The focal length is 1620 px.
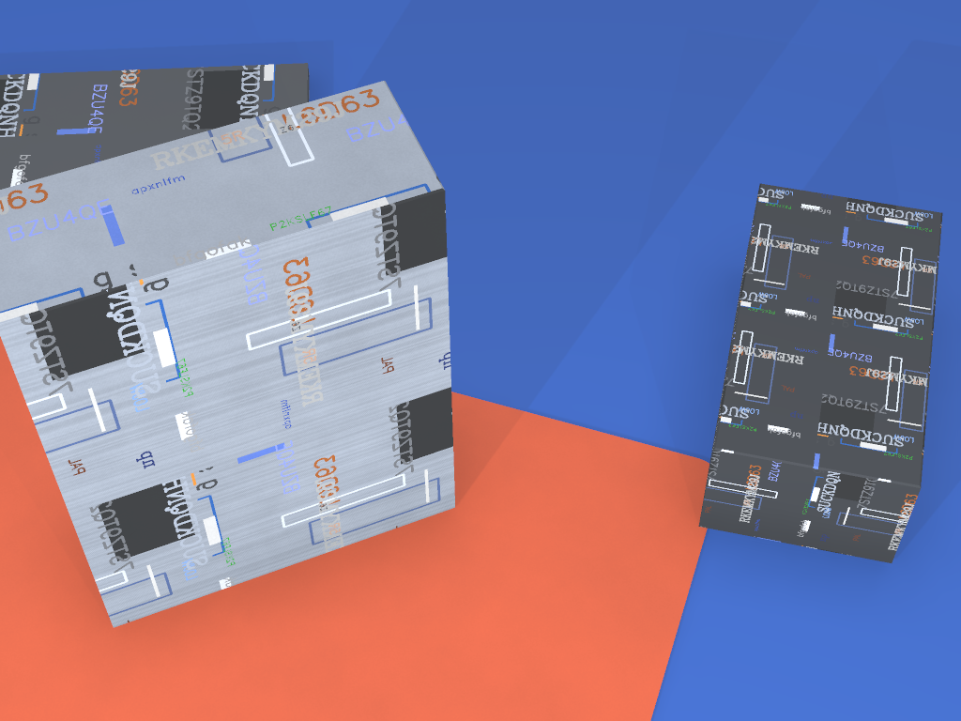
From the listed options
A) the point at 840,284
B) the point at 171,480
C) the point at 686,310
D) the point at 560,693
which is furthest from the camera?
the point at 686,310

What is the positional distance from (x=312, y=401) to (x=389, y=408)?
0.131 ft

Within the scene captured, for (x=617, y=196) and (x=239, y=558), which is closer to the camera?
(x=239, y=558)

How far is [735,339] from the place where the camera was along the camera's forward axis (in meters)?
0.750

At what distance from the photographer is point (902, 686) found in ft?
2.349

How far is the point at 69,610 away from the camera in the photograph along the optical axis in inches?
29.12

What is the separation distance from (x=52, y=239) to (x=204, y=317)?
6.1 cm

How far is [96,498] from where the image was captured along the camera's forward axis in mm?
656

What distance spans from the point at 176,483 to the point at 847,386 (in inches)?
11.83

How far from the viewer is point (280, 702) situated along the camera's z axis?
0.711 meters

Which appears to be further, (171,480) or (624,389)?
(624,389)

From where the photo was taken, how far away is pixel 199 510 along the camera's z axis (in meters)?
0.690

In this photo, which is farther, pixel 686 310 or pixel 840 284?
pixel 686 310

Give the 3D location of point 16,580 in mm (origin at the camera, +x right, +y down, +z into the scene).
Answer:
(-214, 102, 749)

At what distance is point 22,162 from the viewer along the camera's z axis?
35.29 inches

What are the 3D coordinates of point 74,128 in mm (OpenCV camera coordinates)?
(-228, -131, 913)

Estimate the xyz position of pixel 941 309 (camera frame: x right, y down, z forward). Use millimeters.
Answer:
(240, -27, 846)

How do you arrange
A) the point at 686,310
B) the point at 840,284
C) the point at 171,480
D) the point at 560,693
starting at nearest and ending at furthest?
the point at 171,480 < the point at 560,693 < the point at 840,284 < the point at 686,310

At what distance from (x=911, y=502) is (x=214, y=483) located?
0.990ft

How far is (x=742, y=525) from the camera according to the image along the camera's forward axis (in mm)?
755

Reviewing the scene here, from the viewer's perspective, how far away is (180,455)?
656mm

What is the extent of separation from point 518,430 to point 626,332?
84mm

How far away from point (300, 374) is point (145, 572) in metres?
0.131
